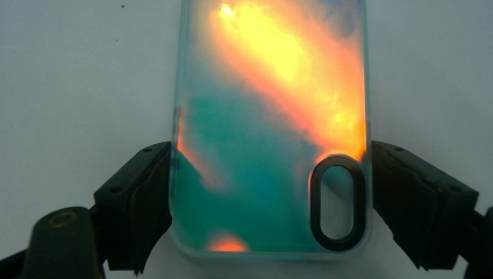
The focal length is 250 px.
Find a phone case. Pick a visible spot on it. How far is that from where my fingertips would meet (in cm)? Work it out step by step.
Where the fingertips would meet: at (266, 154), depth ~ 11.2 cm
Phone case: at (271, 126), depth ~ 8.4 cm
Ahead = object depth - fingertip depth = 8.4 - 11.2 = -2.8 cm
Right of the fingertips ~ 0.0 cm
Down from the fingertips ~ -1.1 cm
Distance = sqrt(ahead**2 + right**2 + down**2) = sqrt((-2.8)**2 + 0.0**2 + (-1.1)**2) = 3.0 cm
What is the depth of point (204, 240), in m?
0.082
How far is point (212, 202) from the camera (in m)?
0.081
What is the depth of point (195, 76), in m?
0.088
